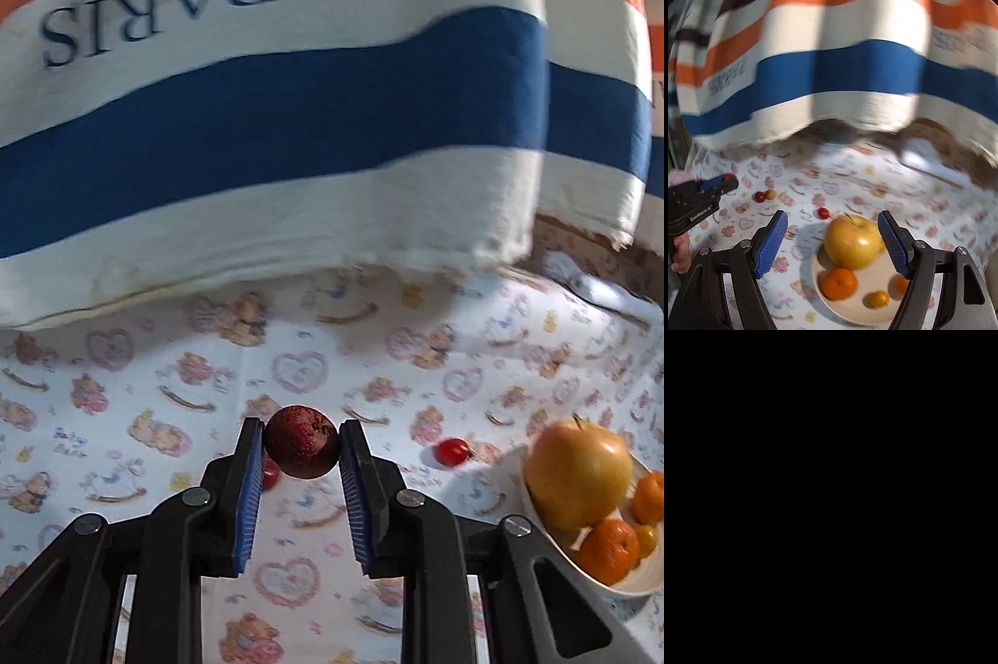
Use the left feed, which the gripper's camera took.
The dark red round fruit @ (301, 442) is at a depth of 0.111 meters.
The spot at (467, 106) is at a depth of 0.112 meters.
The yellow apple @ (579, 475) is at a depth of 0.179 meters.
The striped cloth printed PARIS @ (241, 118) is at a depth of 0.135 meters.
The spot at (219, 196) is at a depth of 0.145 meters.
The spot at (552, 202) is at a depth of 0.192 meters.
